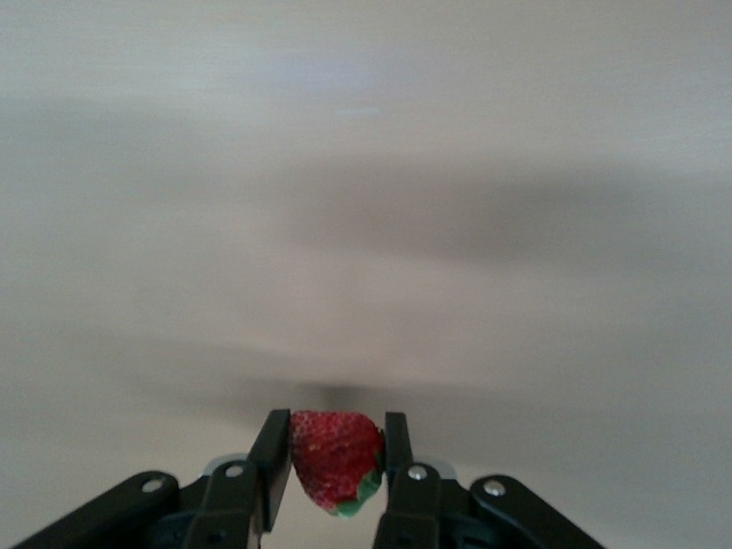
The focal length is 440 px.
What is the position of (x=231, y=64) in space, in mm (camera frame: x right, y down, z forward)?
(-44, -68, 141)

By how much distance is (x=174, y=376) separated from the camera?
6.99 inches

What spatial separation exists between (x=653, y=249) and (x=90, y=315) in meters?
0.208

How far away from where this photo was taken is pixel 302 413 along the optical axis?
151 millimetres

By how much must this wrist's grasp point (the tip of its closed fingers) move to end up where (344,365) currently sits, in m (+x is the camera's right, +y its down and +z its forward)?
(0.002, -0.025, 0.007)

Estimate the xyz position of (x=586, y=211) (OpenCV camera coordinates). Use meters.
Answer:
(0.073, -0.022, 0.147)

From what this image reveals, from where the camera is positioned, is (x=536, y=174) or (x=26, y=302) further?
(x=26, y=302)

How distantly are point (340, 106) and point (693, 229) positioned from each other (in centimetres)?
12.4

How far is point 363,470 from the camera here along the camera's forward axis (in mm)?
132

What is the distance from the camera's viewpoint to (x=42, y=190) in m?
0.158

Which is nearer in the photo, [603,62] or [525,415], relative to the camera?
[603,62]

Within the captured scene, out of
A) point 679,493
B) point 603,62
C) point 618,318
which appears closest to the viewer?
point 603,62

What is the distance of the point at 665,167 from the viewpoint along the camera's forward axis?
0.465ft

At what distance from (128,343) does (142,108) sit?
0.294 feet

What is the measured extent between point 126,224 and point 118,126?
34 millimetres

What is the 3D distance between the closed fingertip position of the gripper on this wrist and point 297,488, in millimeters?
46

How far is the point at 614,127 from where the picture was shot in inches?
5.47

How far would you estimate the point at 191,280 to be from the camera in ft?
0.540

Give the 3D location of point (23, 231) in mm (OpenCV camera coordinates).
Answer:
(-129, -17, 163)

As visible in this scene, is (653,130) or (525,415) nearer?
(653,130)

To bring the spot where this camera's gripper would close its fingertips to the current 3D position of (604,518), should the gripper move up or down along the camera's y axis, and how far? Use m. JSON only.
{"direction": "down", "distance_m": 0.042}

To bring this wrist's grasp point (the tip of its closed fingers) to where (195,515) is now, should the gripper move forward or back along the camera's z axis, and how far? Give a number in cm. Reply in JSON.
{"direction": "back", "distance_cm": 5.8}

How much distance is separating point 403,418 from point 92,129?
0.145m

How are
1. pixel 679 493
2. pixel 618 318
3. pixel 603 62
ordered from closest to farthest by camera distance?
pixel 603 62 < pixel 618 318 < pixel 679 493

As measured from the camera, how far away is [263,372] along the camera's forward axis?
0.572 feet

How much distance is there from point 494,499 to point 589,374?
82 mm

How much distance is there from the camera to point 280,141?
0.484ft
